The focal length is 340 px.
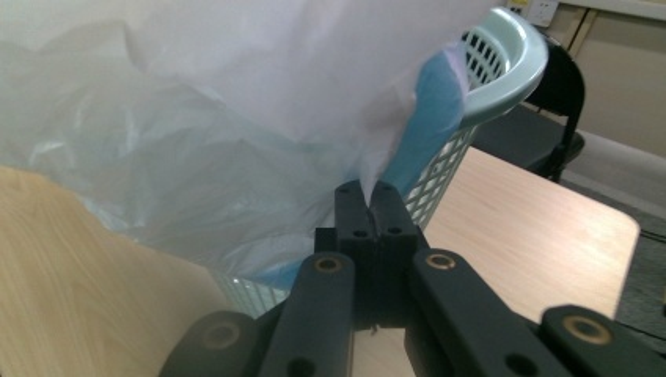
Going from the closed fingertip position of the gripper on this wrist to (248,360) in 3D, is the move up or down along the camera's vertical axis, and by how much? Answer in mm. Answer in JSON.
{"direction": "down", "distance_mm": 19}

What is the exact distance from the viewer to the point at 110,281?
356 mm

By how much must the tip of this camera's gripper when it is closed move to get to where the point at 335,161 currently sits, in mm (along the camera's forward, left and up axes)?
(10, 8, 16)

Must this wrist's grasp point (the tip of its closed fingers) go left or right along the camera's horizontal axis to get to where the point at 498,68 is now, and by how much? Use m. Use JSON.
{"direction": "right", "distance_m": 0.094}

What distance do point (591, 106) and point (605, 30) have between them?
0.925ft

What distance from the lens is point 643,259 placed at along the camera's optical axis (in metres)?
1.164

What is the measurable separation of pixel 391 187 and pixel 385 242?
0.040 meters

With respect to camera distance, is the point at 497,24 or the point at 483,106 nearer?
the point at 483,106

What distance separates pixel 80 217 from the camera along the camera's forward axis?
0.424 metres

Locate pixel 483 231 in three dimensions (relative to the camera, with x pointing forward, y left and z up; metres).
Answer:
(0.419, -0.185, -0.054)

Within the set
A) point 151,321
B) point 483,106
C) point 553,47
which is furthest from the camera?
point 553,47

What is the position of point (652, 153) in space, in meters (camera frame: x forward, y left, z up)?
(1.296, -1.223, 0.133)

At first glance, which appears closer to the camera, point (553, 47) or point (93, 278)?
point (93, 278)

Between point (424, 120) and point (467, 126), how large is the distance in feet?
0.107

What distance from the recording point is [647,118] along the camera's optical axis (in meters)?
1.254

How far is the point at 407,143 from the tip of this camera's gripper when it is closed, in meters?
0.029

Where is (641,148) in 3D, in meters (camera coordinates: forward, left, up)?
(1.312, -1.196, 0.153)

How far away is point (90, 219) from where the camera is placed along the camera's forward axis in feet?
1.382

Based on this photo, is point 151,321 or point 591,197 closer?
point 151,321

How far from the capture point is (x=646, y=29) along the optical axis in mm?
1136

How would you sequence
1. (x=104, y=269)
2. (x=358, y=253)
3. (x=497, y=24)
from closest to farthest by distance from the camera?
(x=358, y=253) → (x=497, y=24) → (x=104, y=269)

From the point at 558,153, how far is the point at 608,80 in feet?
2.272

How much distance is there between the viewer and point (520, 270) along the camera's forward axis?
0.378 meters

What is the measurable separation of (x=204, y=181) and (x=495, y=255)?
0.361 metres

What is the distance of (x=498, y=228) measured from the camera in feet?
1.387

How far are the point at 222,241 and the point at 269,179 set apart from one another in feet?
0.159

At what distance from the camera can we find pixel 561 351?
5.2 centimetres
